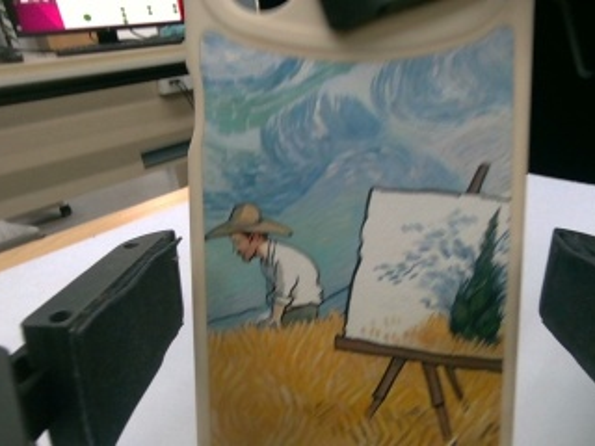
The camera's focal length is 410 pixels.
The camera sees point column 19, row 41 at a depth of 152.7 cm.
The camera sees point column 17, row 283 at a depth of 35.7 cm.
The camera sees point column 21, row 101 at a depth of 96.9 cm.
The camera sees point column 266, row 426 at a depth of 8.6 cm.
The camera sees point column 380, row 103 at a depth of 7.7 cm.
